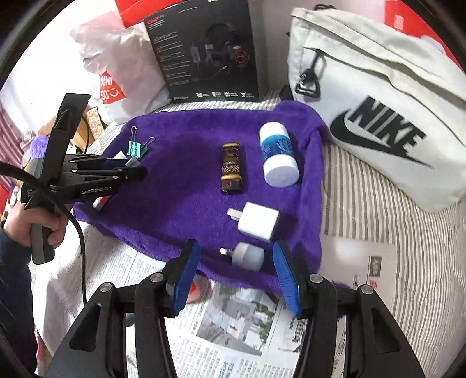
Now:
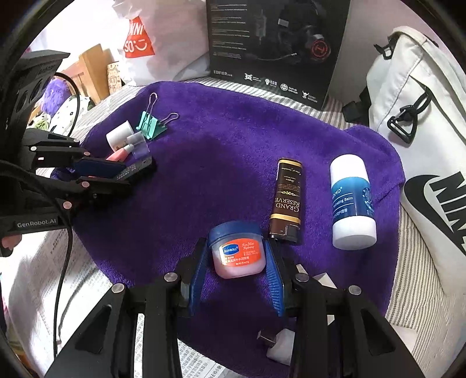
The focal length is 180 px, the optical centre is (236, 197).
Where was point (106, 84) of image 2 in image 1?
[88, 130]
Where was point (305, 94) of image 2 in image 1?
[243, 94]
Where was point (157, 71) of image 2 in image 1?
[130, 109]
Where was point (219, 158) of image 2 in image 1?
[185, 157]
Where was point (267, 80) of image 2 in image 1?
[213, 93]
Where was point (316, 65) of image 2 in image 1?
[243, 69]
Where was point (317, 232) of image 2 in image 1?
[257, 181]
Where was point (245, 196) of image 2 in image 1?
[204, 173]
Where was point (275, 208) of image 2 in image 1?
[222, 173]
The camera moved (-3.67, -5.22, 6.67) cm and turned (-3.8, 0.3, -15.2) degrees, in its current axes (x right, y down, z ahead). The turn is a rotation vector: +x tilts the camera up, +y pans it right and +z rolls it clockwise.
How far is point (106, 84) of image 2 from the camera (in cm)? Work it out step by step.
In image 1: (88, 130)
Lens distortion: too large to triangulate
Depth: about 52.1 cm
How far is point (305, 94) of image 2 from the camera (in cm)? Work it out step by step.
In image 1: (243, 94)
Lens distortion: too large to triangulate
Depth: about 22.5 cm
